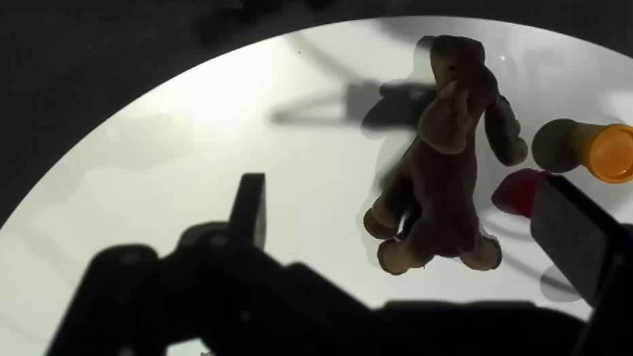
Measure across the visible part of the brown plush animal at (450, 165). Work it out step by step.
True size ≈ 19.2 cm
Endpoints: (426, 262), (481, 44)
Size in the image = √((481 - 426)² + (262 - 44)²) = 225 px
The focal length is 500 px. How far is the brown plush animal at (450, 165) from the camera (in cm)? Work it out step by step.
Depth = focal length · true size / size in the image = 500 · 19.2 / 225 = 42.7 cm
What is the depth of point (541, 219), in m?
0.155
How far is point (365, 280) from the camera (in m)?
0.490
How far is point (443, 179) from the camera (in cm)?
40.9
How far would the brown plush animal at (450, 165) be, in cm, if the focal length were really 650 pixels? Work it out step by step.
Depth = focal length · true size / size in the image = 650 · 19.2 / 225 = 55.5 cm
